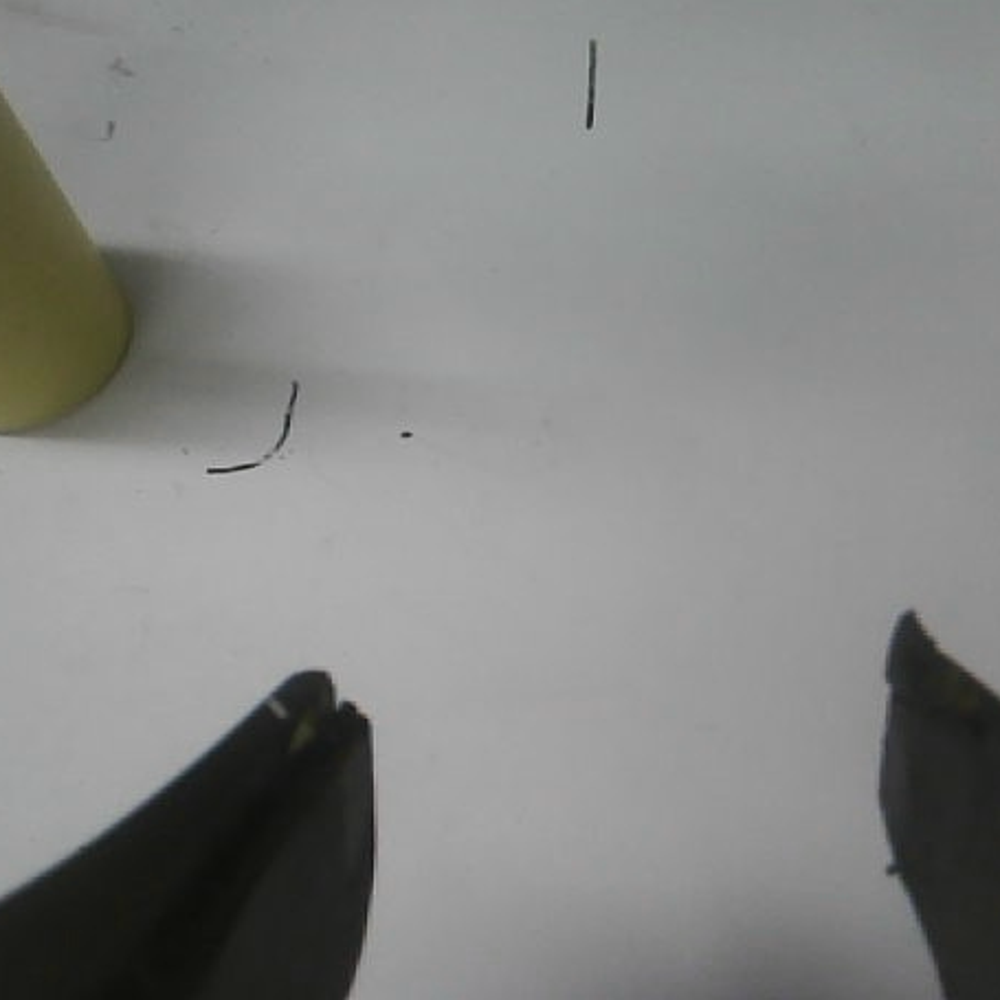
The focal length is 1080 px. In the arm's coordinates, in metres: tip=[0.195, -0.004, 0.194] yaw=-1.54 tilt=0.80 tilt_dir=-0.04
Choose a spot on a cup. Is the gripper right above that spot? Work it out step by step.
Cup: pixel (18, 324)
Where the gripper would land: (578, 866)
Gap right in the picture ~ -0.140 m
Gap up in the picture ~ 0.125 m
Picture right, in the arm's axes = (cos(yaw), sin(yaw)) = (cos(-1.54), sin(-1.54)) = (0.031, -1.000)
Picture up, in the arm's axes = (-sin(yaw), cos(yaw)) = (1.000, 0.031)
Move = gap right * picture right + gap up * picture up = -0.140 * (0.031, -1.000) + 0.125 * (1.000, 0.031) = (0.121, 0.144) m
Target = tip + move = (0.195, -0.004) + (0.121, 0.144) = (0.316, 0.140) m
Distance to move = sqrt(0.121**2 + 0.144**2) = 0.188 m
Lined up (within 0.02 m)? 0.188 >= 0.02, so no
